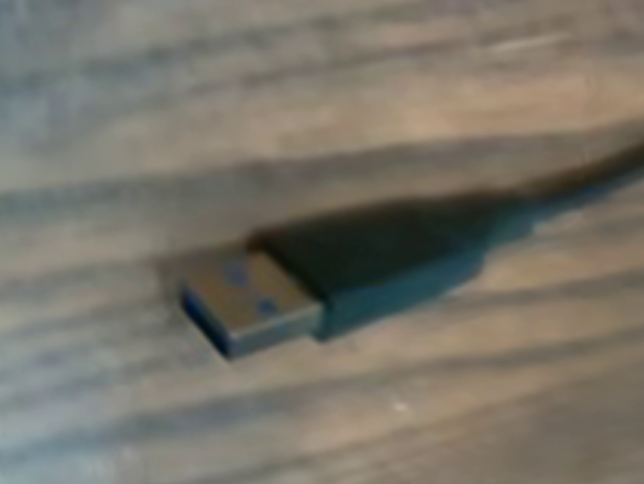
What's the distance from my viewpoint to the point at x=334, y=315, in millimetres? 128 millimetres
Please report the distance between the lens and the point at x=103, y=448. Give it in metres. 0.124 metres
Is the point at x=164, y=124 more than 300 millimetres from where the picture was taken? no
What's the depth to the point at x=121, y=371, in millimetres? 123 millimetres
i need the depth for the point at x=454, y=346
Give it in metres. 0.148 metres
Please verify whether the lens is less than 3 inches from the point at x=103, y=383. no
